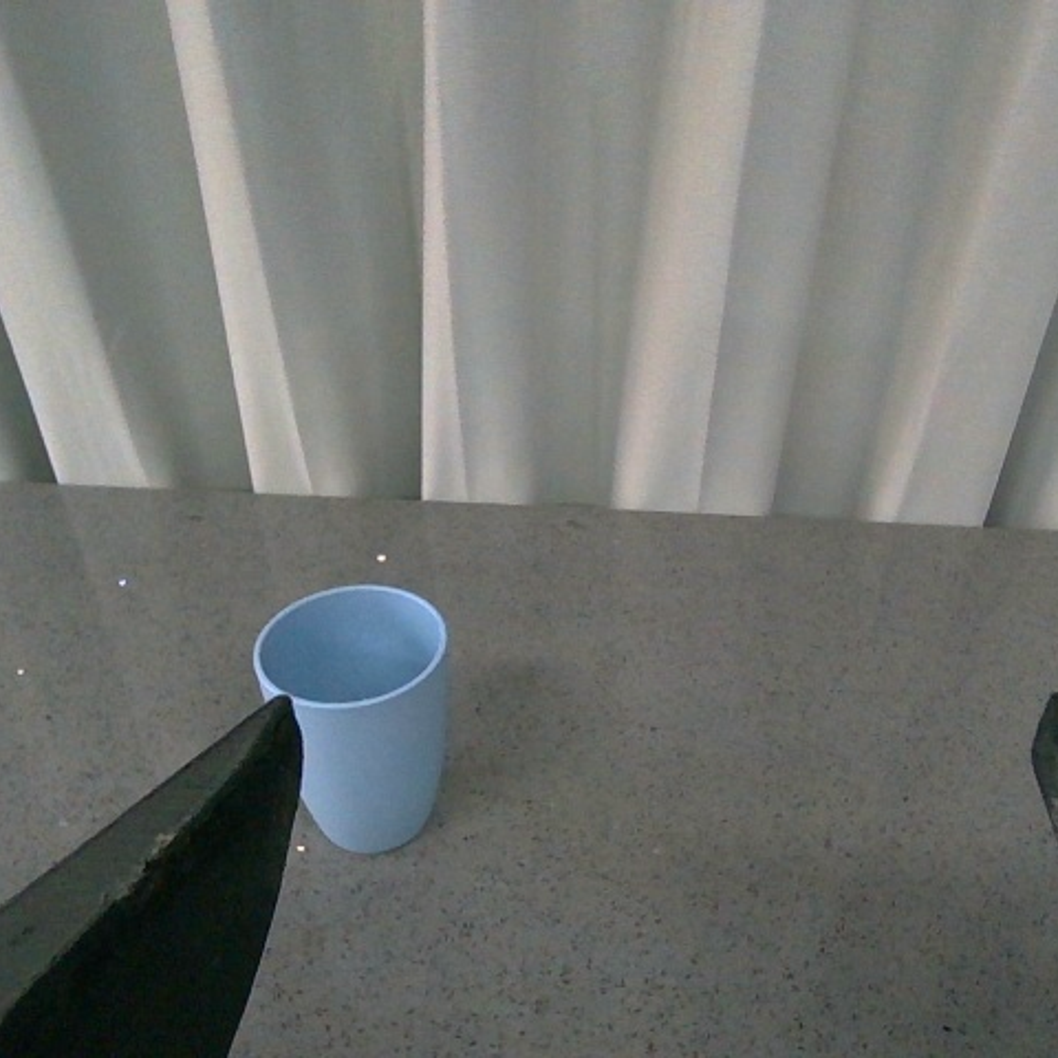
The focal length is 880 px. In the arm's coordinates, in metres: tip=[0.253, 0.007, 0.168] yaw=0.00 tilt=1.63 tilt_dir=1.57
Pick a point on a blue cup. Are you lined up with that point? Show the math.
Blue cup: at (353, 715)
Where the gripper would land, going straight down: below the picture
Gap right in the picture ~ -0.090 m
Gap up in the picture ~ 0.193 m
Picture right, in the arm's axes = (cos(yaw), sin(yaw)) = (cos(0.00), sin(0.00)) = (1.000, 0.000)
Picture up, in the arm's axes = (-sin(yaw), cos(yaw)) = (0.000, 1.000)
Move = gap right * picture right + gap up * picture up = -0.090 * (1.000, 0.000) + 0.193 * (0.000, 1.000) = (-0.090, 0.193) m
Target = tip + move = (0.253, 0.007) + (-0.090, 0.193) = (0.163, 0.200) m
Length of the move = sqrt((-0.090)**2 + 0.193**2) = 0.213 m
Lined up (within 0.02 m)? 0.213 >= 0.02, so no
